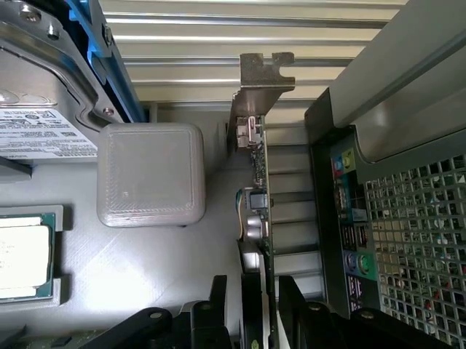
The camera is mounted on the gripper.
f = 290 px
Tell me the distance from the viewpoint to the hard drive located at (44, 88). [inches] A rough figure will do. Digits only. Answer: 4
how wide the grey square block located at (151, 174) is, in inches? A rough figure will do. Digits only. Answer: 1
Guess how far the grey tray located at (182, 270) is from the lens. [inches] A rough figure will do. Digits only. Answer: 8
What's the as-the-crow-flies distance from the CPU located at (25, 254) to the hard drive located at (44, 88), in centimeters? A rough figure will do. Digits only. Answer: 13
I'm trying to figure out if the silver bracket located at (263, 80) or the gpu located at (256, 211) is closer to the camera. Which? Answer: silver bracket
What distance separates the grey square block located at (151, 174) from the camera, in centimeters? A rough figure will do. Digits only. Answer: 7
